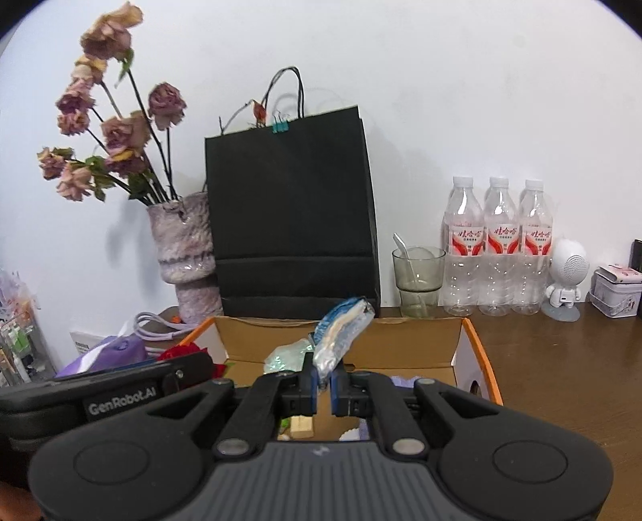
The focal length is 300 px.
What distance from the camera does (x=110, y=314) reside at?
2.592 ft

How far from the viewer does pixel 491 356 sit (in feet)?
1.164

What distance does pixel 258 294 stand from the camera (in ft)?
1.539

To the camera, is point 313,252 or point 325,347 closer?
point 325,347

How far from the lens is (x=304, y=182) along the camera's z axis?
393 millimetres

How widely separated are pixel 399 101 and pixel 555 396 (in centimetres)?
48.3

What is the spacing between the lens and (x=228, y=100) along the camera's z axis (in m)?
0.467

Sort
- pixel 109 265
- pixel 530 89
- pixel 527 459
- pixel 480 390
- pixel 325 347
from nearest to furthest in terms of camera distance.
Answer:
pixel 527 459, pixel 325 347, pixel 480 390, pixel 530 89, pixel 109 265

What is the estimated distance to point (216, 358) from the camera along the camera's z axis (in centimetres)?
39.0

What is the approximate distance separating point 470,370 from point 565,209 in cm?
38.3

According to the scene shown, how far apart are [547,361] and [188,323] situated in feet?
2.002

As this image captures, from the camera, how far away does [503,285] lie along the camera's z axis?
43.1 centimetres

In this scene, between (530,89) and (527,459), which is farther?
(530,89)

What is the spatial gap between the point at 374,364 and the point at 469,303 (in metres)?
0.217

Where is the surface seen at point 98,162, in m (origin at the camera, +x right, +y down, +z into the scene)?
(-0.422, -0.238, 0.406)

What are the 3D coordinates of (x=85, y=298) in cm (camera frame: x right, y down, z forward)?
(-84.2, 3.5, 81.0)

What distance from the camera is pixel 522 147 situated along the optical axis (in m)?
0.377

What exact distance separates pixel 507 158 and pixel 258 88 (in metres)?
0.453

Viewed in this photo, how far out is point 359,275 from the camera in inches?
16.21

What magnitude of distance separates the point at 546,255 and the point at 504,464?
0.482 meters

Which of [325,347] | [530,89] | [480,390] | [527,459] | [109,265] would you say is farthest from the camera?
[109,265]

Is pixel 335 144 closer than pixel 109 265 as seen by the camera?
Yes

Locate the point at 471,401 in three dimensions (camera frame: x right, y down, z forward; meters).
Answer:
(0.042, 0.032, 0.073)
